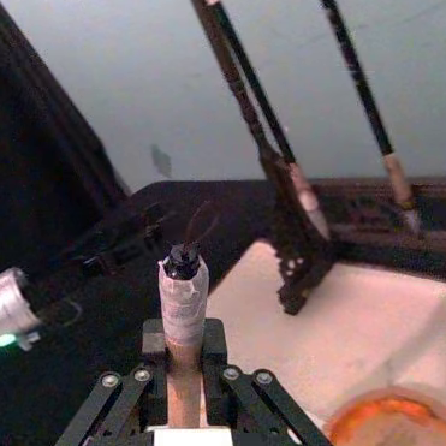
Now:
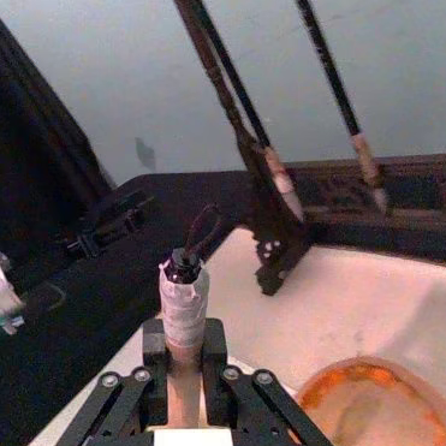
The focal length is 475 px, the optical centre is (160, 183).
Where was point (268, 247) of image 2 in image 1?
[291, 264]
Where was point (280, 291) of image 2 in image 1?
[304, 311]
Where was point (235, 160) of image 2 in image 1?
[255, 170]
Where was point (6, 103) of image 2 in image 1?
[21, 109]
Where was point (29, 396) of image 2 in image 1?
[44, 412]
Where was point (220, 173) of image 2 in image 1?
[239, 182]
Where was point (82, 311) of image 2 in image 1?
[97, 324]
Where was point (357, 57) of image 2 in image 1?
[384, 68]
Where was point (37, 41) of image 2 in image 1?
[53, 47]
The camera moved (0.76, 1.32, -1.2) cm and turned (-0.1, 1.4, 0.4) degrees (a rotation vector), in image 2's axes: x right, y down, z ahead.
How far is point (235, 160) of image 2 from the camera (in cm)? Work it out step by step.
In image 1: (255, 170)
Lens distortion: small
Corrected for the turn = (255, 170) rotated by (0.1, -1.4, -0.4) degrees = (243, 169)
Shift in y = 169 - 160 = 9 px, too small to triangulate
Depth by eye ≈ 72.9 cm
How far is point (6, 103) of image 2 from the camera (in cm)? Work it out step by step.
In image 1: (21, 109)
Lens distortion: small
Corrected for the turn = (21, 109) rotated by (0.1, -1.4, -0.4) degrees = (8, 109)
Shift in y = 109 - 103 = 6 px, too small to triangulate
Depth by eye ≈ 99.1 cm
